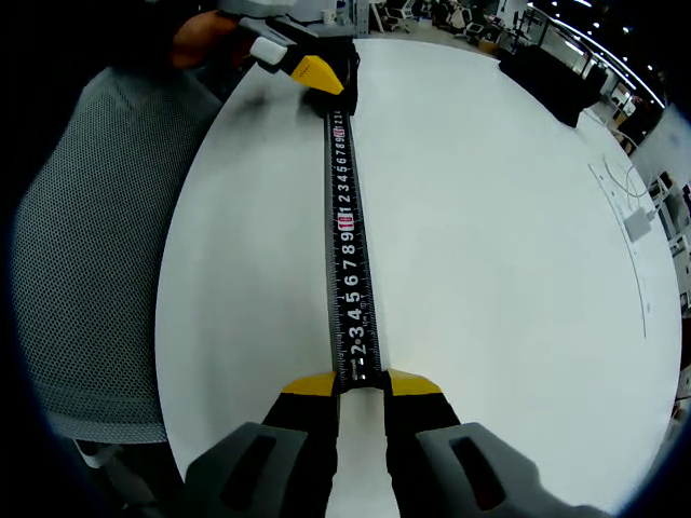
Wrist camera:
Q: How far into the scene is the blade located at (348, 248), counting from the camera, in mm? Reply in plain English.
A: 142 mm, roughly.
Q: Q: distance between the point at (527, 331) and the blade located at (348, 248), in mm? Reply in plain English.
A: ~143 mm
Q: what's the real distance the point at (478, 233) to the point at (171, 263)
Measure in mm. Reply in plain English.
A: 256 mm or so.
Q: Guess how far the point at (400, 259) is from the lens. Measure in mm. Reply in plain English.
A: Its depth is about 149 mm.
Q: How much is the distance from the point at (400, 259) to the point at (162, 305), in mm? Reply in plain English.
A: I get 196 mm.
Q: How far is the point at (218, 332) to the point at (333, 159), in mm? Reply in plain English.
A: Approximately 156 mm.
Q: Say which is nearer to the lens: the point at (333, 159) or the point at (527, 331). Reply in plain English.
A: The point at (527, 331) is the nearer one.
